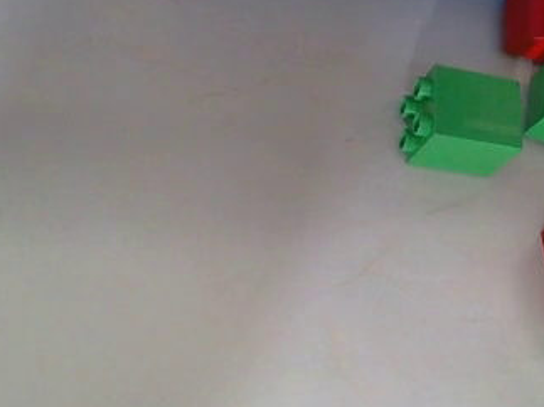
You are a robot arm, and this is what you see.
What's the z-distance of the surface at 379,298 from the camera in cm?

Around 26 centimeters

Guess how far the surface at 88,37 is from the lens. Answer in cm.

Around 27 centimeters

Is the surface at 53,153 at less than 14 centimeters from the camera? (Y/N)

N

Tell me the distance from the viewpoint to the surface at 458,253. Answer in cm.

Around 27 centimeters

